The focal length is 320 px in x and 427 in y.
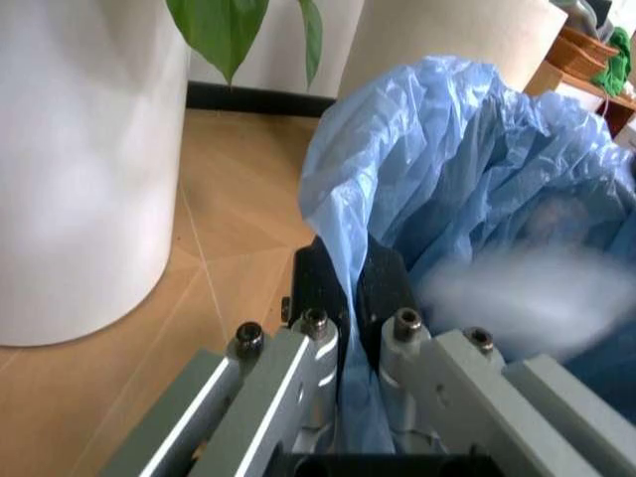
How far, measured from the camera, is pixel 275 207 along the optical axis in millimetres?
811

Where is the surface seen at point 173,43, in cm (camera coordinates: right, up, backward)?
(-16.3, 16.9, -36.9)

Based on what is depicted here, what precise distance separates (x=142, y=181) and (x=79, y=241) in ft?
0.294

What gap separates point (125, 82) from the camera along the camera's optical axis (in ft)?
1.089

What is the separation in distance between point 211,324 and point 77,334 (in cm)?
19.3

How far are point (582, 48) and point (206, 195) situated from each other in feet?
4.847

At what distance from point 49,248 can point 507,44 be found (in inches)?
29.53

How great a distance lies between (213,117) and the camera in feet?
3.063

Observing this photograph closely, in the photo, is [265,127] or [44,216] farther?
[265,127]

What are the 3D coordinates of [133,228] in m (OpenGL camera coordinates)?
(-0.249, 0.012, -0.440)

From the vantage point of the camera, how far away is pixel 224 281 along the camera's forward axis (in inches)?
24.71

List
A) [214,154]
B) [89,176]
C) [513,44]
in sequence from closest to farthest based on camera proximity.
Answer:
[89,176] < [513,44] < [214,154]

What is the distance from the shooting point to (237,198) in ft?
2.544

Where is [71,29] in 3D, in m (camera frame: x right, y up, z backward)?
(-0.211, 0.136, -0.277)

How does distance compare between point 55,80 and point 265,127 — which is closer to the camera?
point 55,80

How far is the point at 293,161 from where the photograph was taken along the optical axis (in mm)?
952

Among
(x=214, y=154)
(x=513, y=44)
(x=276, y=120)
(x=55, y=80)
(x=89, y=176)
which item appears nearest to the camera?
(x=55, y=80)

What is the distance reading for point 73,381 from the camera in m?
0.439

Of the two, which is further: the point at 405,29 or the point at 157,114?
the point at 405,29

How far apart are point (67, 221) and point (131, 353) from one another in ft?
0.621

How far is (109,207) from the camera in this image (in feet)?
1.288

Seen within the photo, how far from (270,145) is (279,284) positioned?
1.327 ft

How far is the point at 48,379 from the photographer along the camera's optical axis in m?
0.431
